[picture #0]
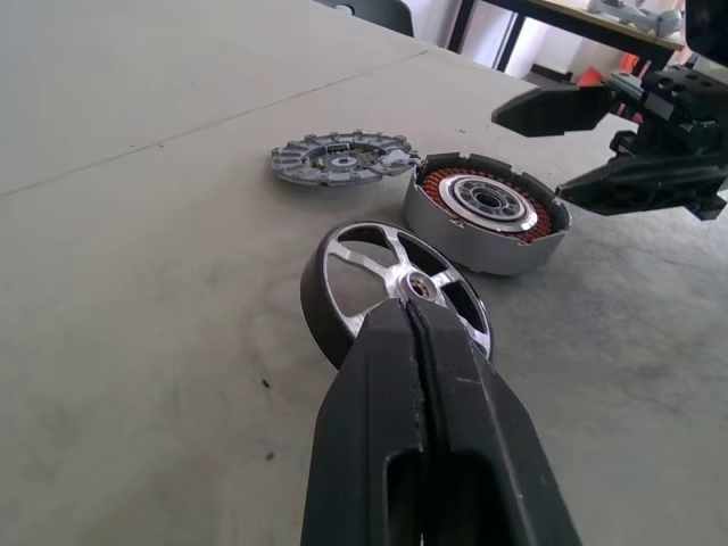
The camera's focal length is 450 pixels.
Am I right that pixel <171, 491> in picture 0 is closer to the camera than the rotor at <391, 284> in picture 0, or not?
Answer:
Yes.
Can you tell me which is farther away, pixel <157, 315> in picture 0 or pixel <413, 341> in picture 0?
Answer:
Pixel <157, 315> in picture 0.
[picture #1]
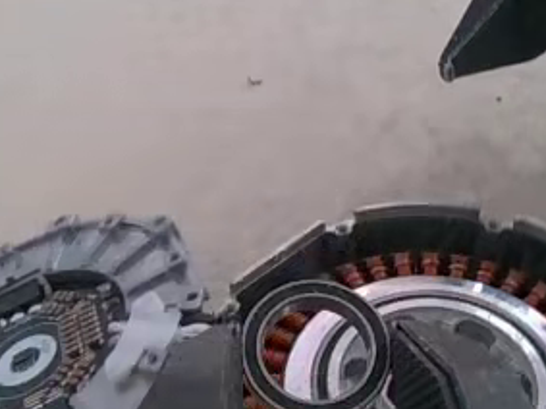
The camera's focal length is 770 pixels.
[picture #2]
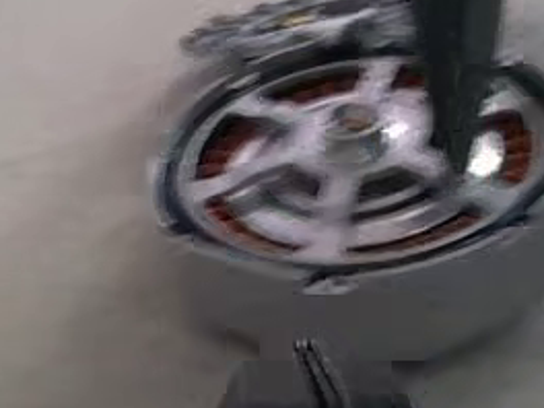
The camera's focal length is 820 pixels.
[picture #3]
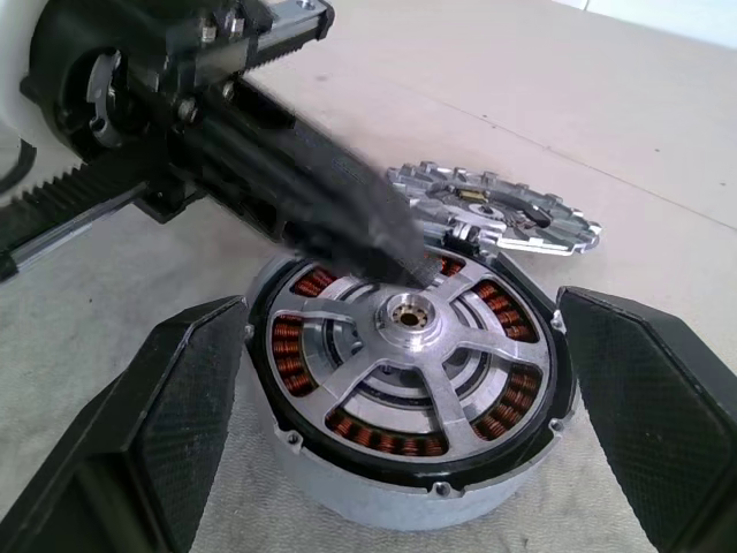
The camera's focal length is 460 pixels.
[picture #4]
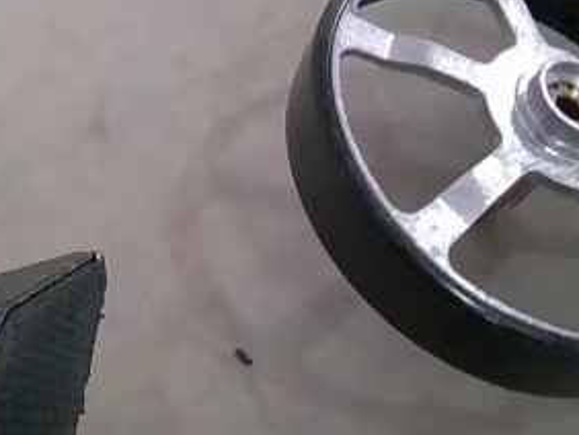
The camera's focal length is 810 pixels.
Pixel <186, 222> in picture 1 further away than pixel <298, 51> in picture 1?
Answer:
No.
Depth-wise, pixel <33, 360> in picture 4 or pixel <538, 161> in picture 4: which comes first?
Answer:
Pixel <33, 360> in picture 4.
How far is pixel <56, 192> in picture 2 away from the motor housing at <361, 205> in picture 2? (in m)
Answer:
About 0.104 metres.
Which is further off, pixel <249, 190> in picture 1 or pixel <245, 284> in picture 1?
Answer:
Pixel <249, 190> in picture 1.
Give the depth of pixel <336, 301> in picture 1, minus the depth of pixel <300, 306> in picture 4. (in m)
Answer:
-0.027 metres.
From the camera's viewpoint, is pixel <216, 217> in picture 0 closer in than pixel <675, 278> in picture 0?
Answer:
Yes.
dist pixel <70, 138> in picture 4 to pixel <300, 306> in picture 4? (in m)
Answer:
About 0.059 metres.
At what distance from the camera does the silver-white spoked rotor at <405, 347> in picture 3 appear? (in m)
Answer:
About 0.125 metres.
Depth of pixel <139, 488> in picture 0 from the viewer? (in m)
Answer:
About 0.131 metres.
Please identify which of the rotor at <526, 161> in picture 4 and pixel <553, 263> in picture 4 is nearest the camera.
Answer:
The rotor at <526, 161> in picture 4.
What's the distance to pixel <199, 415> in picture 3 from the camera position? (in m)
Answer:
About 0.074 metres.
